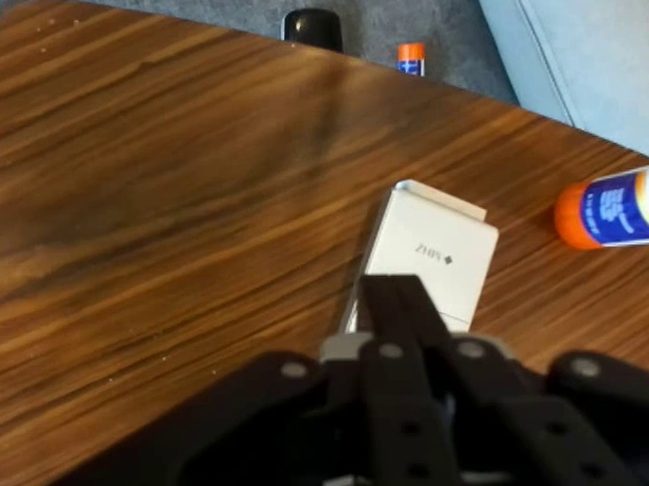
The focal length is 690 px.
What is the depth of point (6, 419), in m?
0.232
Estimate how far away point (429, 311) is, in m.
0.148
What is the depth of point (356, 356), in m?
0.130
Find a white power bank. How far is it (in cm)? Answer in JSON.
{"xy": [434, 255], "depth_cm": 25.1}
